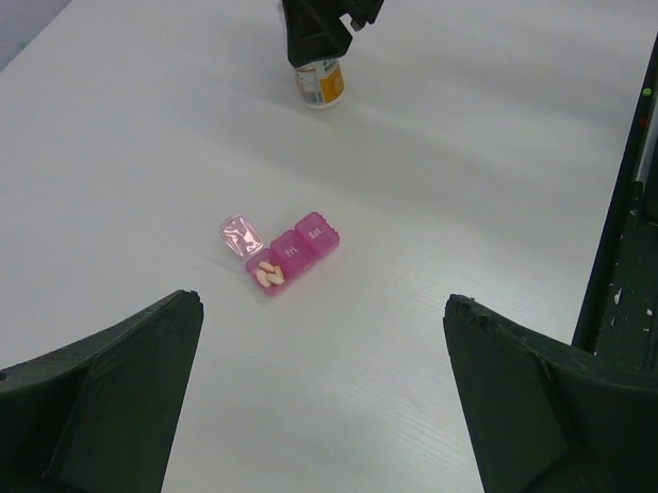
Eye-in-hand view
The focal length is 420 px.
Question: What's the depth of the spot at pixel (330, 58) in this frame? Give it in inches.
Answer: 16.0 in.

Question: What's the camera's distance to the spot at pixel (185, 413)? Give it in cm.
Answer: 34.9 cm.

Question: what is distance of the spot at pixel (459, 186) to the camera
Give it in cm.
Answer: 42.6 cm.

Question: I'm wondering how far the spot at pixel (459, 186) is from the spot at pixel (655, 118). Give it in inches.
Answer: 9.3 in.

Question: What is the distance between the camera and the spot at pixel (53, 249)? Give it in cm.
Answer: 41.3 cm.

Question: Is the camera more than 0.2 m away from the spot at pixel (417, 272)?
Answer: Yes.

